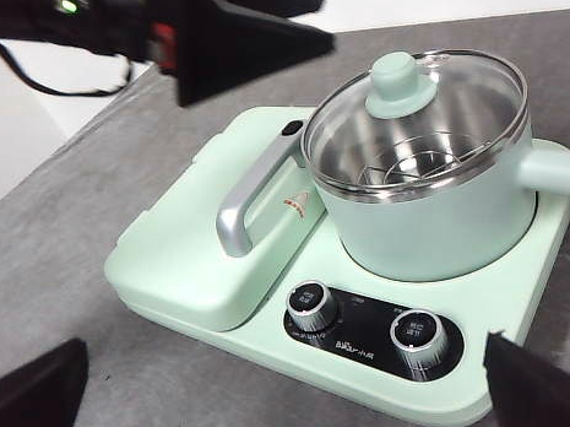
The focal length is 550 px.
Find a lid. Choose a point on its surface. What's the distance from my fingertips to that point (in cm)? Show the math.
Where the fingertips would meet: pixel (290, 354), depth ~ 12.3 cm
Lid: pixel (429, 144), depth ~ 42.1 cm
Ahead = object depth - fingertip depth = 42.1 - 12.3 = 29.8 cm
Right of the fingertips ~ 10.8 cm
Down from the fingertips ~ -8.8 cm
Straight-line distance = sqrt(ahead**2 + right**2 + down**2) = sqrt(29.8**2 + 10.8**2 + (-8.8)**2) = 32.9 cm
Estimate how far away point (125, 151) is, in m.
0.85
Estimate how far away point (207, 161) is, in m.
0.56
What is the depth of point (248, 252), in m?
0.43
